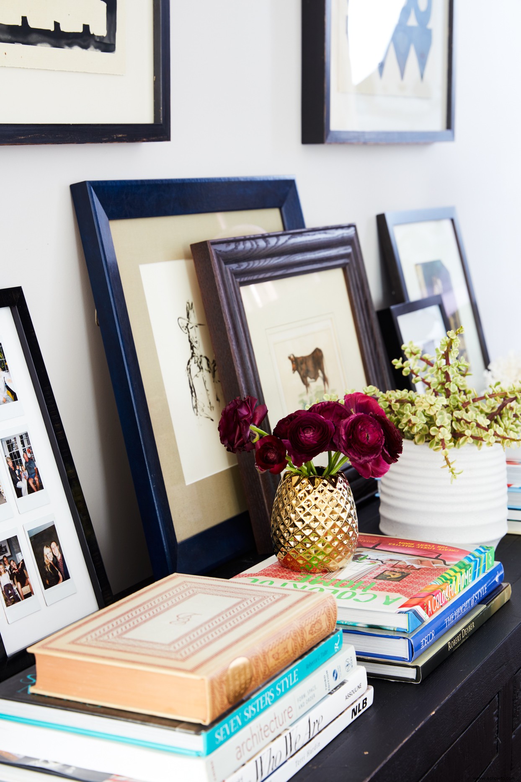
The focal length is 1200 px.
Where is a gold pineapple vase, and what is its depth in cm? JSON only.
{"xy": [314, 522], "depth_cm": 124.8}
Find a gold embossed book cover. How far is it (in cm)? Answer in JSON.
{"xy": [181, 646], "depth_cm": 100.7}
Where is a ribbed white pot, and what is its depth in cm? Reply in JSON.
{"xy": [444, 500], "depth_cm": 138.3}
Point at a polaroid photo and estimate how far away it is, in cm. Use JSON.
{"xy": [49, 560], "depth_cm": 120.9}
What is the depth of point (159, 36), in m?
1.36
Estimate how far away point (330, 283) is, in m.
1.61
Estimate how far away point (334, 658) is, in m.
1.08
